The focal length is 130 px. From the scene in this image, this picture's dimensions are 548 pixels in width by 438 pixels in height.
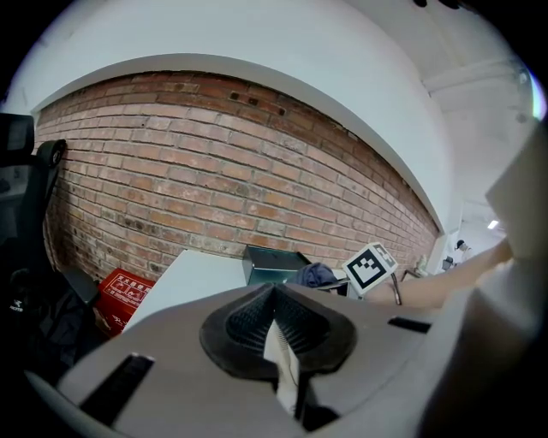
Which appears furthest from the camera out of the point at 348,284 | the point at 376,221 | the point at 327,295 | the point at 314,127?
the point at 376,221

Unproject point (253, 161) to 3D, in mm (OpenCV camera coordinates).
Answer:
(-73, -212, 448)

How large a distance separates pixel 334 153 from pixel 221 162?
1.575ft

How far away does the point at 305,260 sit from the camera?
502mm

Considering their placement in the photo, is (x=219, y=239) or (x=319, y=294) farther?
(x=219, y=239)

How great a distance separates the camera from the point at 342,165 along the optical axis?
21.23 inches

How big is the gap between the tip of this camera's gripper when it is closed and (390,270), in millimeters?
185

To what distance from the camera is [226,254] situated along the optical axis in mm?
493

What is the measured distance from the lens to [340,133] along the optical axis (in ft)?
1.651

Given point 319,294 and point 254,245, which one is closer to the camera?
point 319,294

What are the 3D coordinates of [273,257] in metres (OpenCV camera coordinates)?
(-0.001, 0.142, 0.459)

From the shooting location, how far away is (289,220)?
0.529 meters

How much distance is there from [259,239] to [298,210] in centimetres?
19.8

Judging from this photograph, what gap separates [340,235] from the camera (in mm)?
614

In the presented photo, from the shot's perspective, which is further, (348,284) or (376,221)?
(376,221)

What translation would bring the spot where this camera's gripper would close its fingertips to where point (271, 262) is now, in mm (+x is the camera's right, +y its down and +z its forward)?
(-17, 92, 310)

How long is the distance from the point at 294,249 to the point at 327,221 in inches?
7.82

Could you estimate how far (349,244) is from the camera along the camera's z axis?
0.646 m

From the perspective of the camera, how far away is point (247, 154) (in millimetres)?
437

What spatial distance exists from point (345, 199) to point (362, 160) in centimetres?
24.1

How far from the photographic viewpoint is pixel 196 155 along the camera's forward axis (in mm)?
395

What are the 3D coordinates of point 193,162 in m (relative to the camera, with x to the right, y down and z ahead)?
(-0.285, -0.204, 0.398)

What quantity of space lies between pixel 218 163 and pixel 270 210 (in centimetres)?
25.7

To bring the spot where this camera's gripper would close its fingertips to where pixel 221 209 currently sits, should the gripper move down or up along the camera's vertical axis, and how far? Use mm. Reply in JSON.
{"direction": "up", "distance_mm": 90}

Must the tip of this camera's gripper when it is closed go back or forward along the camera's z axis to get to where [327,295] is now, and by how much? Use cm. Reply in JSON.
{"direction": "back", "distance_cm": 3.2}

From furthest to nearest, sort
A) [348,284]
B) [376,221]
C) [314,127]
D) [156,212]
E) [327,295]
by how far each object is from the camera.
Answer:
1. [376,221]
2. [314,127]
3. [156,212]
4. [348,284]
5. [327,295]

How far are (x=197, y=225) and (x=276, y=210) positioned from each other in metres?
0.311
